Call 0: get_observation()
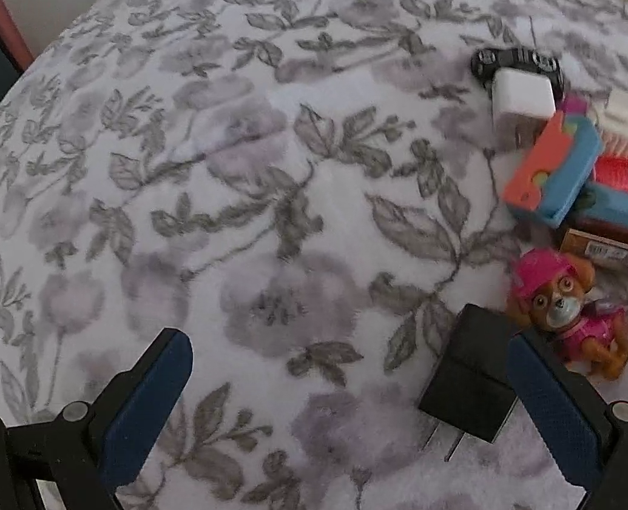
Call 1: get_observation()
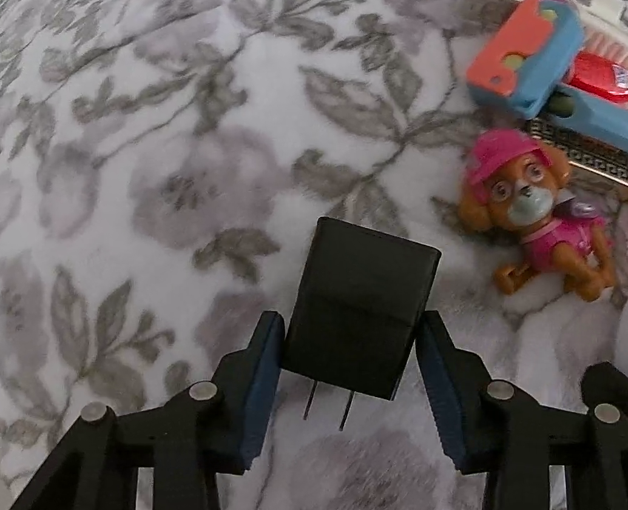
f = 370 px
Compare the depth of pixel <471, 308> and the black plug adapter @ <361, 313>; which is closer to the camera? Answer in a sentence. The closer one is the black plug adapter @ <361, 313>.
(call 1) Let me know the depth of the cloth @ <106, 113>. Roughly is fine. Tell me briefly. 7 in.
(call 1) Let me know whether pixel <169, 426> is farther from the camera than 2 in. yes
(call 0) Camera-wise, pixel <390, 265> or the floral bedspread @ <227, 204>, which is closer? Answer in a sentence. I'd say pixel <390, 265>.
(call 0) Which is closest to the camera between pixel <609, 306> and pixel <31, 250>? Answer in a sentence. Pixel <609, 306> is in front.
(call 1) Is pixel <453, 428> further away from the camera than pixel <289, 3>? no
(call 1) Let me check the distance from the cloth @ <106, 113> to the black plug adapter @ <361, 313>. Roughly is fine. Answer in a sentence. I'd say 7 in.
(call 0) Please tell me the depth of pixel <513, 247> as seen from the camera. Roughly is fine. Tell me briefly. Maybe 7 in.
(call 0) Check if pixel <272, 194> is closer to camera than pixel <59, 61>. yes
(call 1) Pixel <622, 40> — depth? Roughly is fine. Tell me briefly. About 5 in.
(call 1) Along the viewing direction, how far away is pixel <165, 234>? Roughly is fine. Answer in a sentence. I'd estimate 6 in.
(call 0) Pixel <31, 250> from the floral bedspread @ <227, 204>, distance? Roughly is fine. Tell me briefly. Estimated: 7 in.
